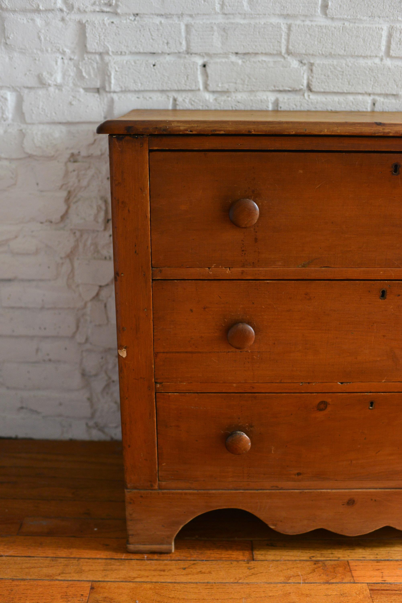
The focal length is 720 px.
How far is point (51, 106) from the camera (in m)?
1.52
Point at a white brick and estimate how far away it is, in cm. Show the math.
Pixel: (225, 101)
Endpoints: (176, 101), (271, 102)
Size in the image = √((271 - 176)² + (102 - 101)²) = 95 px
True size ≈ 20.0 cm
Depth = focal length · true size / size in the image = 720 · 20.0 / 95 = 151.6 cm
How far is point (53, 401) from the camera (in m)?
1.68
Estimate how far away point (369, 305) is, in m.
1.24
